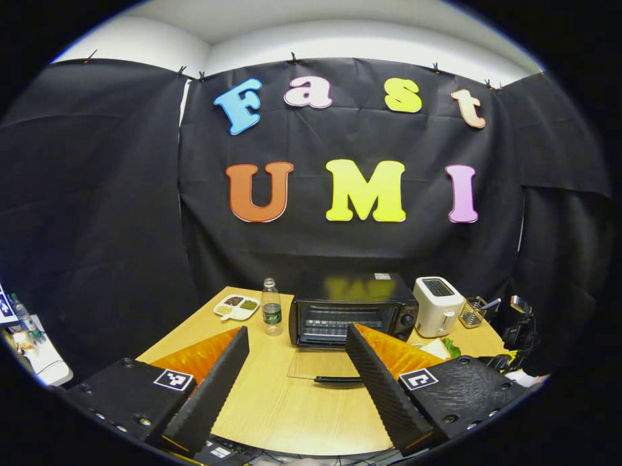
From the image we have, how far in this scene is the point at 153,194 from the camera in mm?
738

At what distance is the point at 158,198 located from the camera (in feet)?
2.505

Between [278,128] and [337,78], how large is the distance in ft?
1.442

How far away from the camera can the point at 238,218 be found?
3.068ft

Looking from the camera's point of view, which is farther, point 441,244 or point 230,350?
point 441,244

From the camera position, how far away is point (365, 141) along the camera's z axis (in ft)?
2.818

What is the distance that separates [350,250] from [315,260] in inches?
6.31

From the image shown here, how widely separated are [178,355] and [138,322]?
0.968 metres

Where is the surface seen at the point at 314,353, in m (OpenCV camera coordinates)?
(0.015, 0.383, 0.518)

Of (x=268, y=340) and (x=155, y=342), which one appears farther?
(x=155, y=342)

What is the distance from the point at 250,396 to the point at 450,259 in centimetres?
99.0

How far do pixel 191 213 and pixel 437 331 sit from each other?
113.7cm

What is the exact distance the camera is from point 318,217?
0.922 m

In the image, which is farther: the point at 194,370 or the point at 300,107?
the point at 300,107

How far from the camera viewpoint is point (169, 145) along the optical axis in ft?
2.516

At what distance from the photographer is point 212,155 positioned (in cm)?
88.7

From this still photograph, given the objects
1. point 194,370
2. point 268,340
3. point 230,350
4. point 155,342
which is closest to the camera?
point 194,370

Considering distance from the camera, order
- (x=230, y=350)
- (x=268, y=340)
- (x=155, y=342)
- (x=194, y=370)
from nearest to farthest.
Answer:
(x=194, y=370) < (x=230, y=350) < (x=268, y=340) < (x=155, y=342)

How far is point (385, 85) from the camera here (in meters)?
0.783

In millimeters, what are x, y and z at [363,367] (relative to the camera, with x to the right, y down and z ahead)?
(32, 90, 103)

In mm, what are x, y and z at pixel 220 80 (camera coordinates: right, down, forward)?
(-476, -952, 815)

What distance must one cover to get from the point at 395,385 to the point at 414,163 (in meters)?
0.995

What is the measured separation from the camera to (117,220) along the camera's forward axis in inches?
23.21
